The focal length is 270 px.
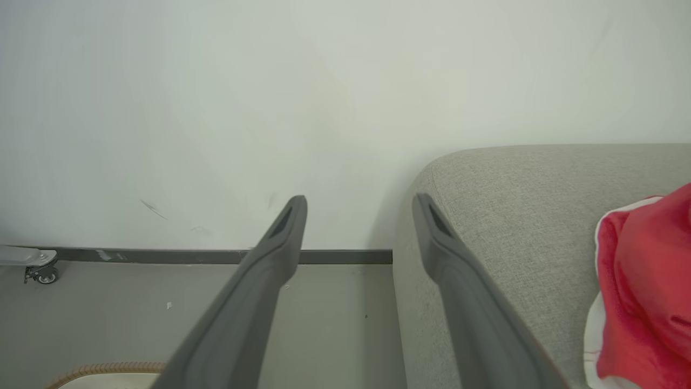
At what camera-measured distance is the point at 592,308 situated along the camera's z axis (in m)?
0.161

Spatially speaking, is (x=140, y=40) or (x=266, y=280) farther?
(x=140, y=40)

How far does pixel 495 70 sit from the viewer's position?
0.369 m

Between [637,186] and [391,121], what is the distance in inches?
11.62

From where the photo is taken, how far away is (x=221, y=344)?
5.5 cm

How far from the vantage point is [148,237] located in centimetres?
60.7

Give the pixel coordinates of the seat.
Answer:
(513,216)

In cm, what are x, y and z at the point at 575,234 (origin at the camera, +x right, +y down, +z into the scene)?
(18.4, 3.4, 20.9)

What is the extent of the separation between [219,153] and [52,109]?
288mm

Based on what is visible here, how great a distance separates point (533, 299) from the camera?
18.1 cm

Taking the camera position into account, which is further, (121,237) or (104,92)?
(121,237)

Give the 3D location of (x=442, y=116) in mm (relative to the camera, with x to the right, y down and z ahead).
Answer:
(149, -118, 413)

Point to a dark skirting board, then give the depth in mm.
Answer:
[162, 255], 641 mm

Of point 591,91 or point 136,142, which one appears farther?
point 136,142

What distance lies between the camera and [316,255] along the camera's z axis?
0.623 m

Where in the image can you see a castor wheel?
(41,277)

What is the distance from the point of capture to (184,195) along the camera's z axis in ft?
1.731

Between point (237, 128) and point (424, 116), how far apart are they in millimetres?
304

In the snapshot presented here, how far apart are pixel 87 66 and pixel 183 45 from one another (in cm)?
16.5

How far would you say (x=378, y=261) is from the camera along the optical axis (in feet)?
2.050
